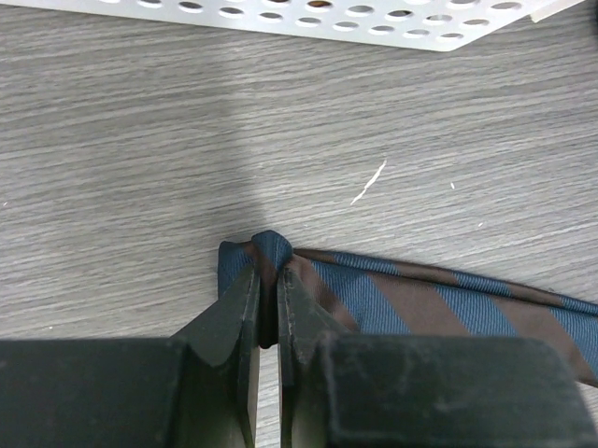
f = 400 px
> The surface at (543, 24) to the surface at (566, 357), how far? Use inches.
7
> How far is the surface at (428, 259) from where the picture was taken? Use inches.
8
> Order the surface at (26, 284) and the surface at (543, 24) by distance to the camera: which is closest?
surface at (26, 284)
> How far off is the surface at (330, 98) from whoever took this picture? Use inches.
7
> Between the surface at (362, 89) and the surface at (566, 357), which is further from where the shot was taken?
surface at (566, 357)
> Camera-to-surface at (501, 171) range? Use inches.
8
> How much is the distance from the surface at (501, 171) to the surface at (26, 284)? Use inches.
9
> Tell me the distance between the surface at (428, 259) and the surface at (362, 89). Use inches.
3
